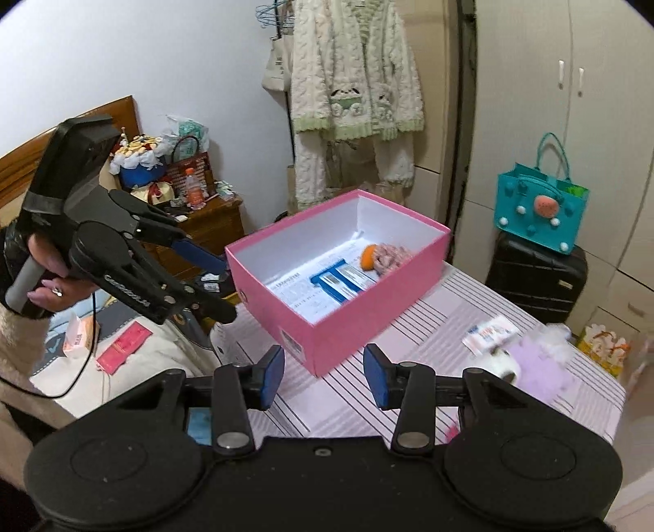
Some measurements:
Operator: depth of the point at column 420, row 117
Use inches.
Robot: 41.3 inches
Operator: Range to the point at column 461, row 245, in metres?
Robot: 1.221 metres
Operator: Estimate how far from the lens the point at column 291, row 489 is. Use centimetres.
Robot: 4.3 centimetres
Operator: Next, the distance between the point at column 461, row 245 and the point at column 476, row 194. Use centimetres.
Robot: 24.9 centimetres
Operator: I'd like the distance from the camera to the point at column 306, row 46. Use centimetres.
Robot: 77.5 centimetres
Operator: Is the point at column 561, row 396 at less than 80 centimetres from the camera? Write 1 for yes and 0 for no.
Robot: 1
